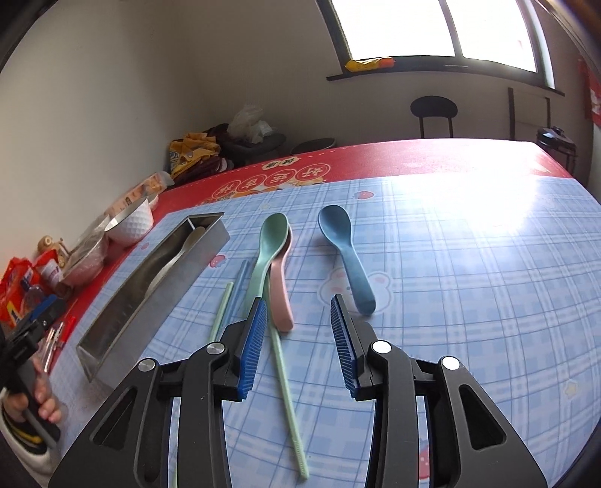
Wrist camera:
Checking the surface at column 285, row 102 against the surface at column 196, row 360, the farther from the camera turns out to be the surface at column 285, row 102.
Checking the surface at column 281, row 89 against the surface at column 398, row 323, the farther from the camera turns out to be the surface at column 281, row 89.
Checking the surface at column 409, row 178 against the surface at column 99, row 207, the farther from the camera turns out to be the surface at column 99, row 207.
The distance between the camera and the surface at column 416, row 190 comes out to 28.8 centimeters.
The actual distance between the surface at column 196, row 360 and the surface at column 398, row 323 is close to 14.6 centimeters.
